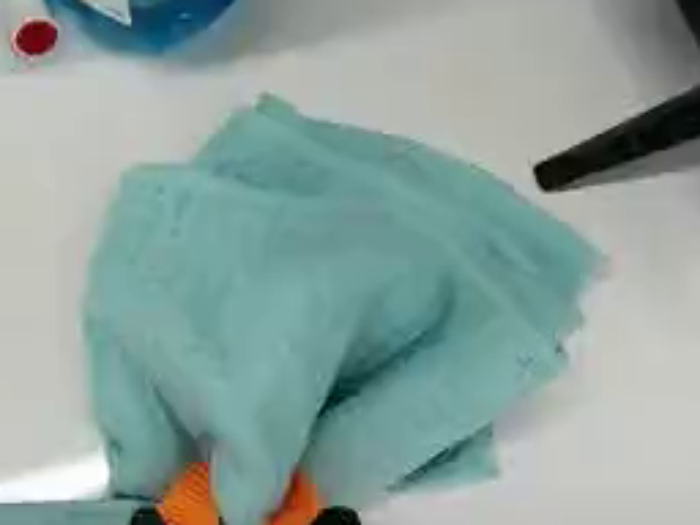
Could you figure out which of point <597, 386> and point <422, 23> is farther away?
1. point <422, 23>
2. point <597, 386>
1
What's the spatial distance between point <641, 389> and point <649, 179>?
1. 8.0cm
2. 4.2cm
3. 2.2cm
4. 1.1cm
1
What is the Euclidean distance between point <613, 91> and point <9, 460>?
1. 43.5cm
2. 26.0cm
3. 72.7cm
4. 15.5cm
2
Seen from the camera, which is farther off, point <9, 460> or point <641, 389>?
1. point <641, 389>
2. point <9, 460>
1
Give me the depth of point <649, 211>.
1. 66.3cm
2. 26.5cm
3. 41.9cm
2
